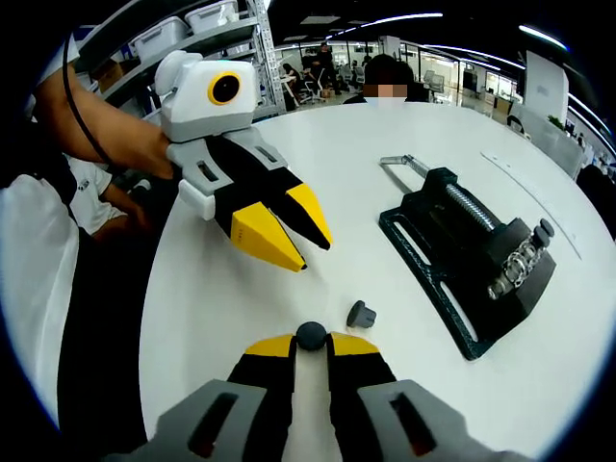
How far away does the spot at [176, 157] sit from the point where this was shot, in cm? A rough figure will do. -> around 11 cm
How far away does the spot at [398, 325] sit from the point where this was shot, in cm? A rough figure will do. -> around 12 cm
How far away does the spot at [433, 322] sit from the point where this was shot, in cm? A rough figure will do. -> around 11 cm
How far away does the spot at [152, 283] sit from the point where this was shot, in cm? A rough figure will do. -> around 17 cm
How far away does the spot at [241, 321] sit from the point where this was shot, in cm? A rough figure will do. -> around 14 cm
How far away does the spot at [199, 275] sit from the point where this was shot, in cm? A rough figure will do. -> around 17 cm
